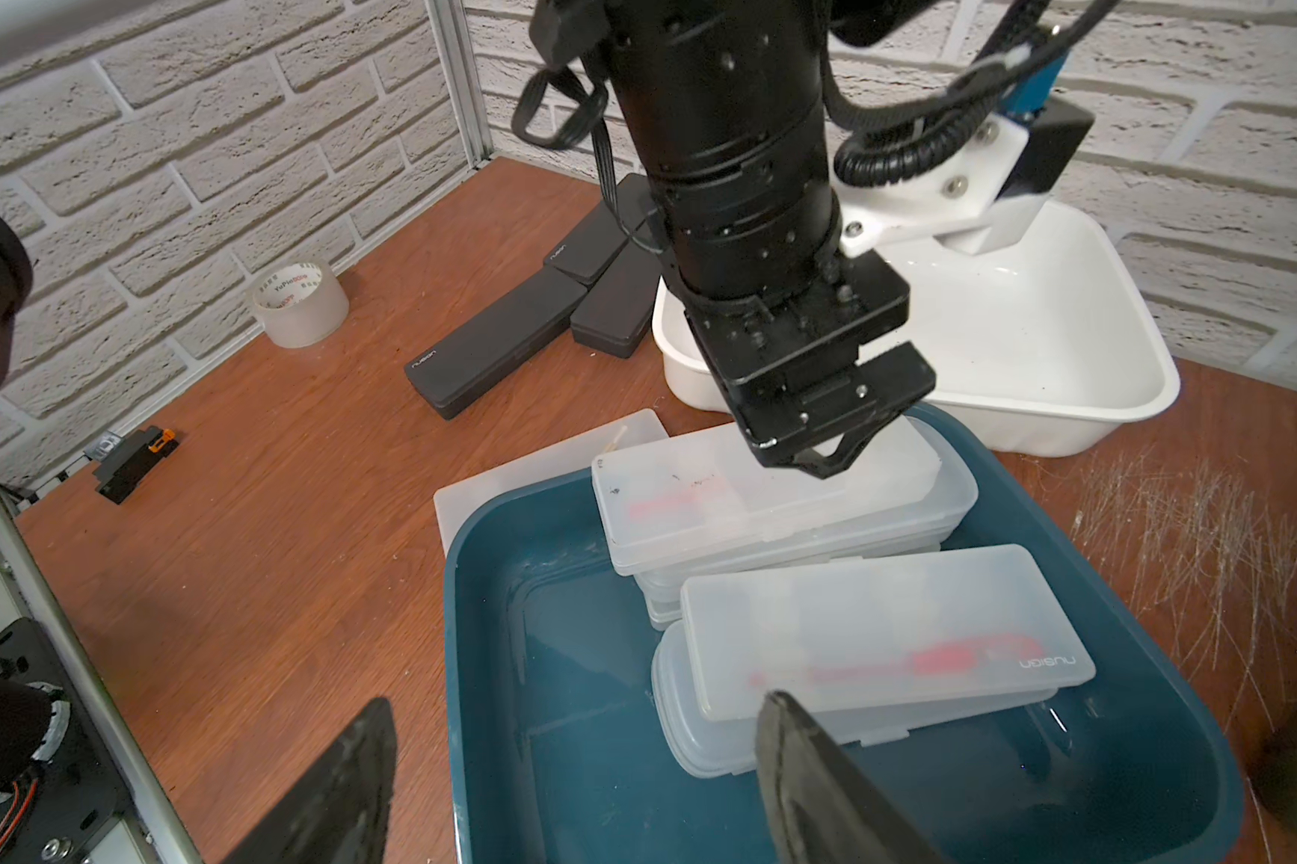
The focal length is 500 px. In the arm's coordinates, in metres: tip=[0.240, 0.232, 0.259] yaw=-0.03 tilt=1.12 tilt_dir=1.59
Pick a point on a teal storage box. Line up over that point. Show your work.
Teal storage box: at (493, 698)
Going straight down, the gripper lands at: (624, 814)
Offset right in the picture ≈ -0.079 m
Offset up in the picture ≈ 0.054 m
Picture right, in the arm's axes = (cos(yaw), sin(yaw)) = (cos(-0.03), sin(-0.03)) = (1.000, -0.030)
Picture up, in the arm's axes = (-sin(yaw), cos(yaw)) = (0.030, 1.000)
Move = offset right * picture right + offset up * picture up = -0.079 * (1.000, -0.030) + 0.054 * (0.030, 1.000) = (-0.077, 0.056) m
Target = tip + move = (0.240, 0.232) + (-0.077, 0.056) = (0.163, 0.288) m
Length of the move = sqrt((-0.077)^2 + 0.056^2) = 0.095 m
Lined up to begin with (within 0.02 m)? 0.095 >= 0.02, so no
